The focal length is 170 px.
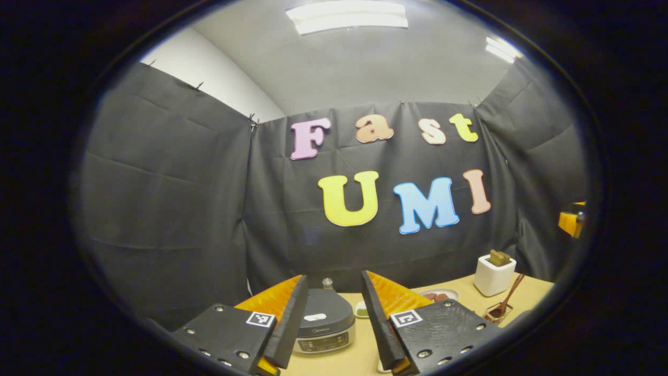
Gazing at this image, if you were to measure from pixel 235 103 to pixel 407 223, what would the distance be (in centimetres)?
245.0

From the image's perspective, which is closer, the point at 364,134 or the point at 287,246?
the point at 287,246

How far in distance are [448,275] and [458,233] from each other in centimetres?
30.4

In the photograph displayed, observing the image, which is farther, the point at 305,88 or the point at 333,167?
the point at 305,88

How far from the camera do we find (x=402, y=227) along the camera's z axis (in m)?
0.879

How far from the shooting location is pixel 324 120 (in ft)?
3.941

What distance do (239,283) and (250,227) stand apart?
0.439 metres

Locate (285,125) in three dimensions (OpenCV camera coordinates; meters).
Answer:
(-0.393, -0.584, 1.265)

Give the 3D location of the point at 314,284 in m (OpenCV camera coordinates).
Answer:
(-0.117, 0.661, 0.865)

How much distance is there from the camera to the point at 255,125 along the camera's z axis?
133.6 centimetres

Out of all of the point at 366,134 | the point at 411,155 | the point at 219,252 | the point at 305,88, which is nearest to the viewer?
the point at 219,252

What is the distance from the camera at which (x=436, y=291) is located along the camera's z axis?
54.1 centimetres

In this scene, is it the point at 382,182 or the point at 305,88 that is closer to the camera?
the point at 382,182

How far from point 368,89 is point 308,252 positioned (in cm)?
293.4

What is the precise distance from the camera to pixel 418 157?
0.976m

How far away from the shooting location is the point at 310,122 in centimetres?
122.1

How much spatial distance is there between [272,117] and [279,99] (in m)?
0.533

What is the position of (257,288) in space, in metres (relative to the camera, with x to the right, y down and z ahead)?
(-0.530, 0.789, 0.894)

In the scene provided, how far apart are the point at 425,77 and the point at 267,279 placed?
11.292 ft

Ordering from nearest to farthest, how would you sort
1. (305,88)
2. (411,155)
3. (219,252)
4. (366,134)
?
(219,252)
(411,155)
(366,134)
(305,88)

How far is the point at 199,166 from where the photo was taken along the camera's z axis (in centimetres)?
77.7

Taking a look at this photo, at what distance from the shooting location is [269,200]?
1.045 m

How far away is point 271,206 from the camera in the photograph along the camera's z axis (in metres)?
1.030
